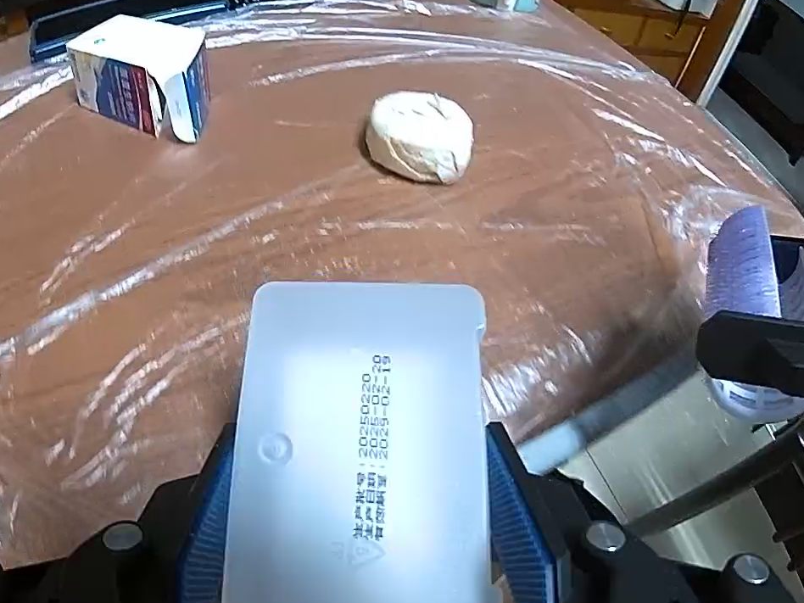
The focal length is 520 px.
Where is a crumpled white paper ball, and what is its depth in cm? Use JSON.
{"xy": [421, 138], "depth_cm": 23.6}
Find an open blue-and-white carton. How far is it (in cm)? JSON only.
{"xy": [142, 79], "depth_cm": 22.9}
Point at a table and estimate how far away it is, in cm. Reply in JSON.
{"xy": [27, 287], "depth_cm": 19.4}
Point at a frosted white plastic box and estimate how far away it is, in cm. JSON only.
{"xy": [362, 465], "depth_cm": 9.8}
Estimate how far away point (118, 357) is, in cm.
18.2
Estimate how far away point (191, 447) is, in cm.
16.6
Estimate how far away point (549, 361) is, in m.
0.201
